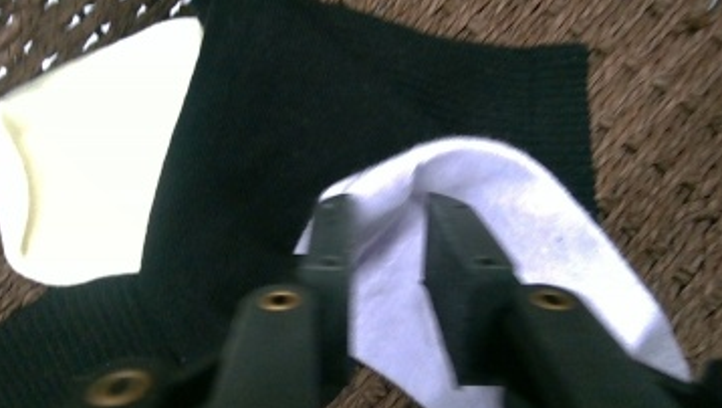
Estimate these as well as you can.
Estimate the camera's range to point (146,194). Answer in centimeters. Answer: 14.3 cm
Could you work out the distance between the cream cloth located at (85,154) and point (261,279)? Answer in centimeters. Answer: 7.6 cm
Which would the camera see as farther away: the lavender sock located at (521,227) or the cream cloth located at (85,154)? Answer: The cream cloth
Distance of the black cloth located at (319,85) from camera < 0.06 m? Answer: No
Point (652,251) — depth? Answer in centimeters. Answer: 15.1 cm
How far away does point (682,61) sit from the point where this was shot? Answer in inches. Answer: 6.5 in
